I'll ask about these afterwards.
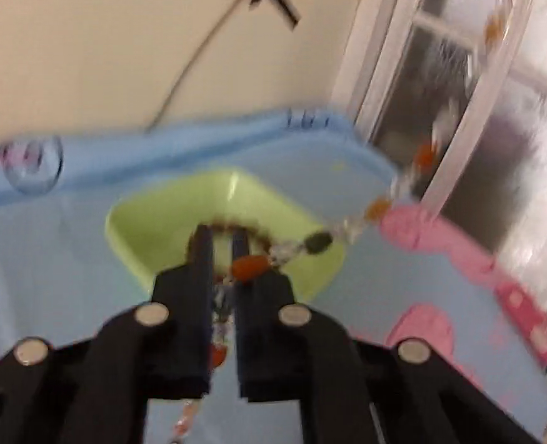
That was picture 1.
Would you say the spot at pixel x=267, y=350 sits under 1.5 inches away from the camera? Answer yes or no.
No.
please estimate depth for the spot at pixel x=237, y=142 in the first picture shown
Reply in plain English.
20.9 inches from the camera.
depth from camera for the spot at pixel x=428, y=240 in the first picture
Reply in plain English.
19.3 inches or so.
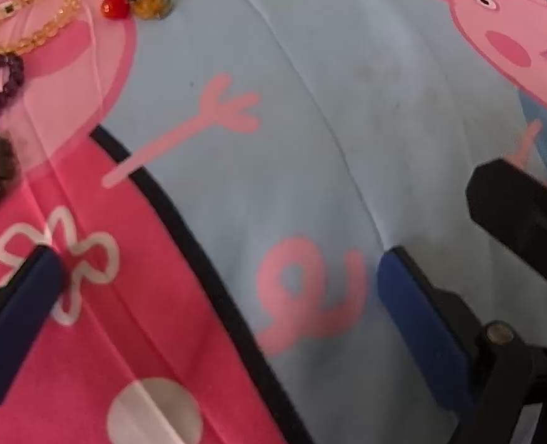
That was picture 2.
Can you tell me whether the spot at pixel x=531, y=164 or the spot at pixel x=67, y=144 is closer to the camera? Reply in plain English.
The spot at pixel x=67, y=144 sits closer.
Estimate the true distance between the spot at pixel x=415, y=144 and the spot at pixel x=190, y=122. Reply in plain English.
~3.5 inches
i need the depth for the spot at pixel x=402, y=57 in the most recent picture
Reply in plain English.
Maybe 6.6 inches.
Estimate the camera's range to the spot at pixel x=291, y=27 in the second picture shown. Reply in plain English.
The camera is 6.7 inches from the spot at pixel x=291, y=27 in the second picture shown.
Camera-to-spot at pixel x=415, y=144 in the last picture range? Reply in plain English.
5.7 inches from the camera.
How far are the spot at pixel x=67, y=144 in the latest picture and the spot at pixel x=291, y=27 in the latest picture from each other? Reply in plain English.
4.7 inches
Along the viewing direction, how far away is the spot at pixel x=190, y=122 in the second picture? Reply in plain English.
Maybe 5.4 inches.
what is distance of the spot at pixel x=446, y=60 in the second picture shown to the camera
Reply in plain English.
The spot at pixel x=446, y=60 in the second picture shown sits about 6.8 inches away.
